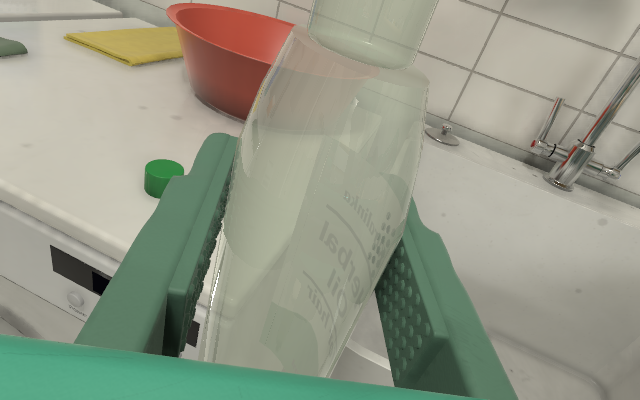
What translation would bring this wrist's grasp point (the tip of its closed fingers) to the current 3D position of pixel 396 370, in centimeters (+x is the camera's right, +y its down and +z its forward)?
(2.4, 5.3, -5.6)

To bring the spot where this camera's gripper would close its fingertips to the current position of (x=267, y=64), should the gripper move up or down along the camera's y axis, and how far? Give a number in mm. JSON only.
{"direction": "up", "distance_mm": 153}

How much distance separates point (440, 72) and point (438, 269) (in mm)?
700

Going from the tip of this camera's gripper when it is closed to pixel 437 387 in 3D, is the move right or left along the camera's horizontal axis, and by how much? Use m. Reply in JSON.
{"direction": "right", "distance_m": 0.030}

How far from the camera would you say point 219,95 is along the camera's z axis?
20.41 inches

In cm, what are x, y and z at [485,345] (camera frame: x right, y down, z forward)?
(3.4, 3.0, 7.8)

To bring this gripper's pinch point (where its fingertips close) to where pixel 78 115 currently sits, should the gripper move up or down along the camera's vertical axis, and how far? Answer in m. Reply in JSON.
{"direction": "up", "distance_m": 0.085}

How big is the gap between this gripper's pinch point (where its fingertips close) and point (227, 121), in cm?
41.9

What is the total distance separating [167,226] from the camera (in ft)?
0.265

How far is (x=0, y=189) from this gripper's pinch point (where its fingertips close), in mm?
311

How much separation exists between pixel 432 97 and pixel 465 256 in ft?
1.032

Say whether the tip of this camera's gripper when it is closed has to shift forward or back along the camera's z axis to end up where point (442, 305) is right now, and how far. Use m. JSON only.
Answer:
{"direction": "back", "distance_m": 0.061}

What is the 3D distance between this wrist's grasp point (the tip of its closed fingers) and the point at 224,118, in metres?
0.427

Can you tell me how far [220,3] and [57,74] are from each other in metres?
0.409

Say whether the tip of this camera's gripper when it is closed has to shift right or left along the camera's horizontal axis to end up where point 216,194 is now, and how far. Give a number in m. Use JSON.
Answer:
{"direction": "left", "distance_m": 0.020}

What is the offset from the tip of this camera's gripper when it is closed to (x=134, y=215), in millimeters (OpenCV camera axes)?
(-154, 26, 180)

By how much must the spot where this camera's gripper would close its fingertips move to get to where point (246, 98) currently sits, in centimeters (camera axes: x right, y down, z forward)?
(-9.2, -12.3, 35.9)

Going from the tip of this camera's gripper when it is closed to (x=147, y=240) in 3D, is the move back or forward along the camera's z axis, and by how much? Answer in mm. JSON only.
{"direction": "back", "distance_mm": 70}

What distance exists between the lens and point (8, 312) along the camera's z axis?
43.5cm

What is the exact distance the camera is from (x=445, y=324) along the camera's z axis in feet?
0.266
